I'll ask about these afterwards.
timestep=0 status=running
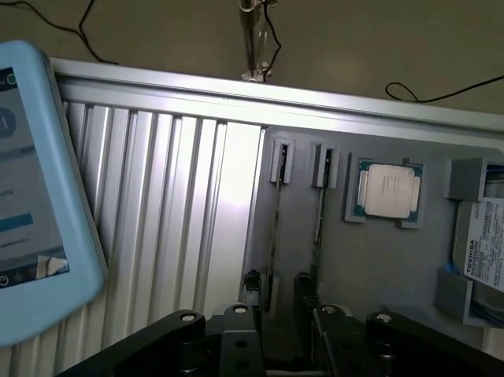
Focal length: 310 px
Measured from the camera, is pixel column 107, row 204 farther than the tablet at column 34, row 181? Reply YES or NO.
YES

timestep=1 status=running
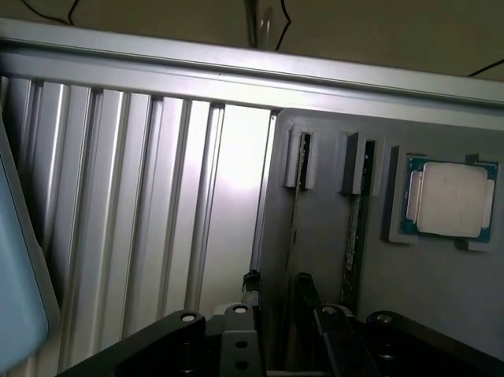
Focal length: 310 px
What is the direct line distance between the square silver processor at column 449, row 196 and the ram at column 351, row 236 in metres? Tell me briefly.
They're about 0.059 m apart.

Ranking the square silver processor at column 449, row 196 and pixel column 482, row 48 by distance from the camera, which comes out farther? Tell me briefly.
Pixel column 482, row 48, it's more distant.

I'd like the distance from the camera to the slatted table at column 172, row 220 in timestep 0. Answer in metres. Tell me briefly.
I'd estimate 0.271 m.

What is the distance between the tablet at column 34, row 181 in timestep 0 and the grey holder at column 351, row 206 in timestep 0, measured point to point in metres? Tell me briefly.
Somewhere around 0.249 m.

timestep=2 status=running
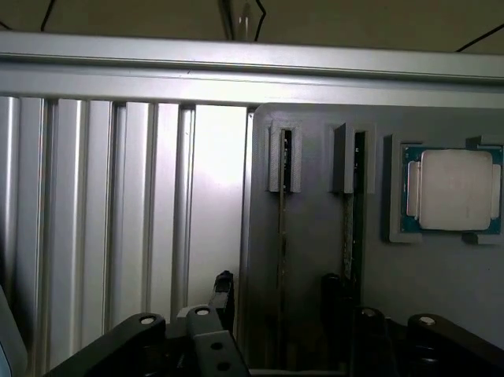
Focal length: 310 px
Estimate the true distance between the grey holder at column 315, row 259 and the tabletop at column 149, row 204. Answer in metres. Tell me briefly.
Roughly 0.099 m in a straight line.

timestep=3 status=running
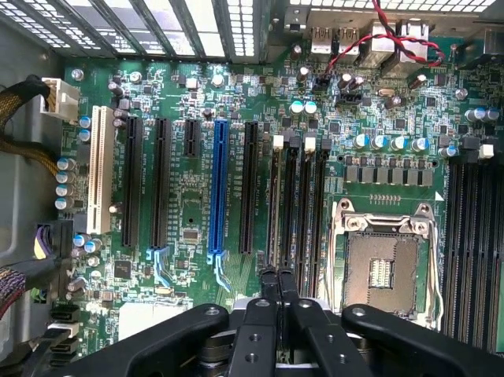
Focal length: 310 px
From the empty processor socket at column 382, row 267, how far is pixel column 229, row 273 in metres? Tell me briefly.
I'd say 0.107 m.

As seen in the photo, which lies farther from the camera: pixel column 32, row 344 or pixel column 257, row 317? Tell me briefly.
Pixel column 32, row 344 is more distant.

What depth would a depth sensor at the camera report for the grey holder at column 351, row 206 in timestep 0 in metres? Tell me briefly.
I'd say 0.254 m.

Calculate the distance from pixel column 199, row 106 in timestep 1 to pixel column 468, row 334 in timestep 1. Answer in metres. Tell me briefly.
I'd say 0.222 m.

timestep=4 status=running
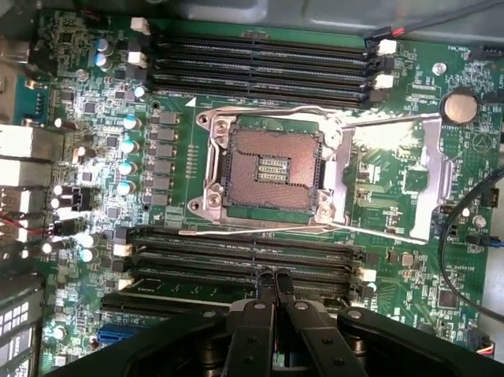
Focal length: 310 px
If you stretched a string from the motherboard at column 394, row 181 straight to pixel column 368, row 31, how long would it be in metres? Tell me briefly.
I'd say 0.094 m.

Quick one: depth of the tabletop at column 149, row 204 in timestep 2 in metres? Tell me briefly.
Maybe 0.180 m.

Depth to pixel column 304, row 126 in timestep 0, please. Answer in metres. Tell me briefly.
I'd say 0.269 m.

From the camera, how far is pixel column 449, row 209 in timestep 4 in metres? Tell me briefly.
I'd say 0.181 m.

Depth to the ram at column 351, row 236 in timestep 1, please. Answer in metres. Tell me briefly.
That's 0.185 m.

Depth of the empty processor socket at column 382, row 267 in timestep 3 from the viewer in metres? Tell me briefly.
Its depth is about 0.215 m.

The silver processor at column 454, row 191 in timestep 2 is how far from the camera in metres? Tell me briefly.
That's 0.158 m.

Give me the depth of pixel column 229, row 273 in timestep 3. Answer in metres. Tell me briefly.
Close to 0.218 m.

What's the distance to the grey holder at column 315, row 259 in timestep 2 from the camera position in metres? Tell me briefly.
Estimated at 0.172 m.

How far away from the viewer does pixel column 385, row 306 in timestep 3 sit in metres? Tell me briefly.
Roughly 0.214 m from the viewpoint.

